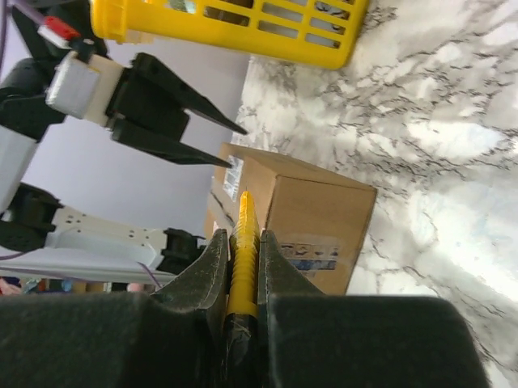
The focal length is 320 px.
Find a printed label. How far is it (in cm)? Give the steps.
Pixel: (232, 175)
Endpoints: (229, 195), (235, 157)
Apparent size = sqrt((235 - 229)^2 + (195 - 157)^2) = 38 px
Actual size ≈ 4.5 cm
Depth = focal length * actual size / apparent size = 320 * 4.5 / 38 = 37.9 cm
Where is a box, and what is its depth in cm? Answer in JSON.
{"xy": [317, 210], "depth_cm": 25.4}
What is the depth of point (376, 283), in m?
0.257
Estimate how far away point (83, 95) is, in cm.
25.7
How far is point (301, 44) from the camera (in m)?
0.311
